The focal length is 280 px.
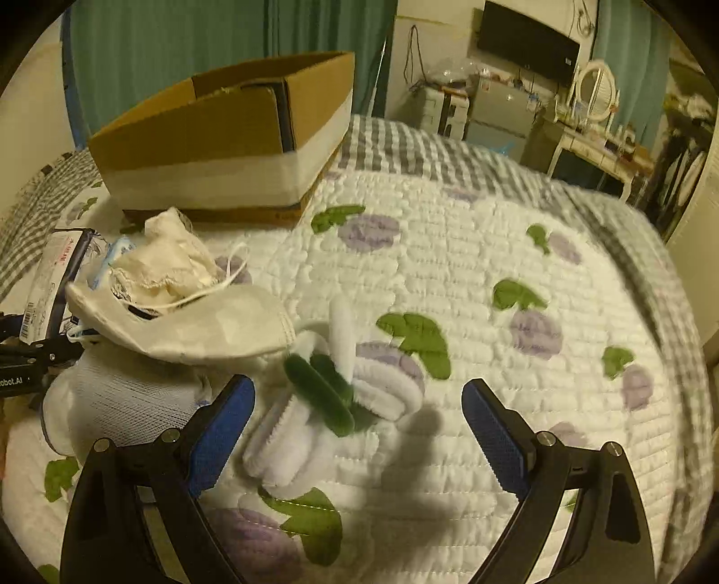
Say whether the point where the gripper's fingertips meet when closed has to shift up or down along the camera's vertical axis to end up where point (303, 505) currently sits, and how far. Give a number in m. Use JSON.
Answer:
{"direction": "down", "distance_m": 0.052}

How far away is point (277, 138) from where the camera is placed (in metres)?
0.139

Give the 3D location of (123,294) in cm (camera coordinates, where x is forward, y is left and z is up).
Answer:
(10.6, 12.2, 0.4)

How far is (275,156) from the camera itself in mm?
149

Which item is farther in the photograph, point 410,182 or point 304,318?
point 410,182

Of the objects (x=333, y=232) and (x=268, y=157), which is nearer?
(x=268, y=157)

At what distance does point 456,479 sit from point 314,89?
243mm

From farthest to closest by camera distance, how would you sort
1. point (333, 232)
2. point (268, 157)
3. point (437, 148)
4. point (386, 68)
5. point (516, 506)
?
point (386, 68) > point (437, 148) > point (333, 232) > point (268, 157) > point (516, 506)

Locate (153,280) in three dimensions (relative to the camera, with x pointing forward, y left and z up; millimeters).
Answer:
(109, 100, 10)

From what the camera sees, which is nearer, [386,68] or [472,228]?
[472,228]

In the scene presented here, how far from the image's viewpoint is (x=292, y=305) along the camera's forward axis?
163 millimetres

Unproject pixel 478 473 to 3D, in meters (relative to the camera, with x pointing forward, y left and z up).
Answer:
(0.106, -0.058, -0.083)

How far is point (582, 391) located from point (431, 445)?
0.372 ft

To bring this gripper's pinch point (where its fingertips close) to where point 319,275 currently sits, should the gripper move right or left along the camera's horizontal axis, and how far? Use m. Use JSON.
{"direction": "left", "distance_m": 0.026}

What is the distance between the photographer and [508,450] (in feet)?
0.221

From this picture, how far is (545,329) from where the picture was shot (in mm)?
159

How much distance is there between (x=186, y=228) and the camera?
0.153 meters

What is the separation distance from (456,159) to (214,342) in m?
0.343

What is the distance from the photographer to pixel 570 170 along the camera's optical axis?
1.422 m

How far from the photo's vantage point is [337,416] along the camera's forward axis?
96 mm

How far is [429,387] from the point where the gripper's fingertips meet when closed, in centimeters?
3.6

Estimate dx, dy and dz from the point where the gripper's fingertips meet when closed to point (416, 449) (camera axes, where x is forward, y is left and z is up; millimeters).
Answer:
(-15, -26, -32)

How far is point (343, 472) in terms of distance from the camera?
0.107 metres

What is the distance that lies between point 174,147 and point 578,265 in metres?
0.352

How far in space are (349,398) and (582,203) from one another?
0.465 m

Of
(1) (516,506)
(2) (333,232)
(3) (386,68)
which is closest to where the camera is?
(1) (516,506)

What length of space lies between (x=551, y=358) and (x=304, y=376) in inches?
6.02
